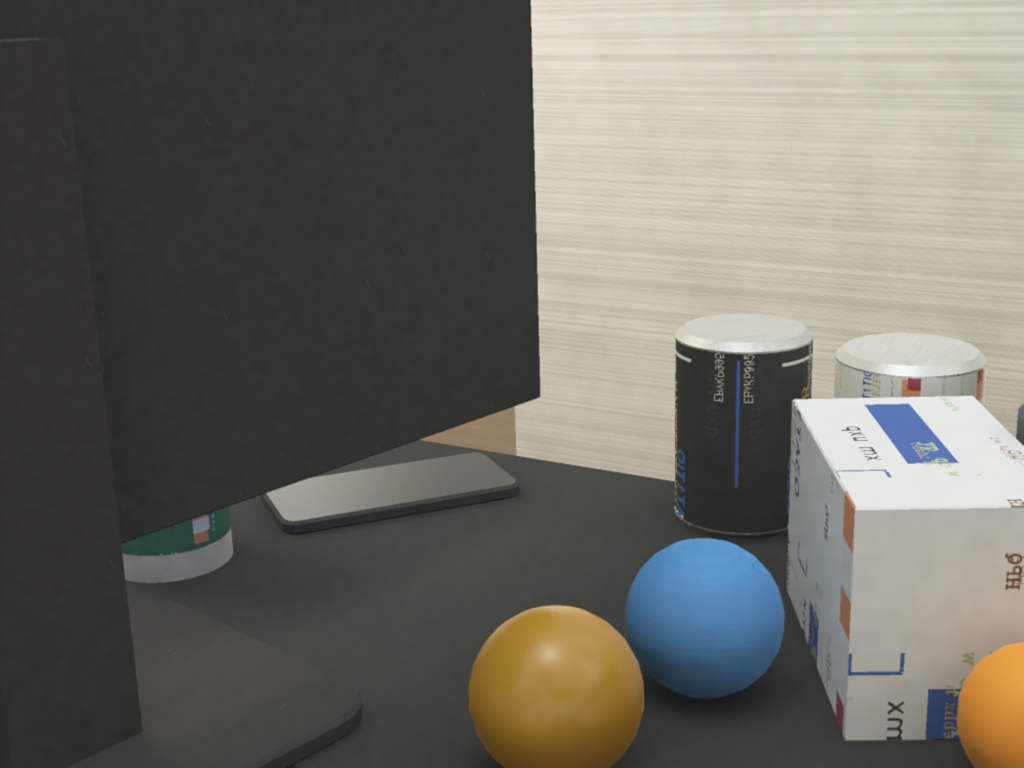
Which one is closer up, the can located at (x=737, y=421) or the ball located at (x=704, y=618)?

The ball

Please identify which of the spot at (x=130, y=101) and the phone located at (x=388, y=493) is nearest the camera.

The spot at (x=130, y=101)

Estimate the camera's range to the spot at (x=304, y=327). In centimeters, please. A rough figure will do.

Around 62 centimetres

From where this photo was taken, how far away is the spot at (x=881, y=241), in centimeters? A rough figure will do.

Around 108 centimetres

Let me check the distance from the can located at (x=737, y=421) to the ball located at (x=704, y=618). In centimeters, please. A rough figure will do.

Around 20 centimetres

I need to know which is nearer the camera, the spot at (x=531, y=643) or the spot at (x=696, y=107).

The spot at (x=531, y=643)

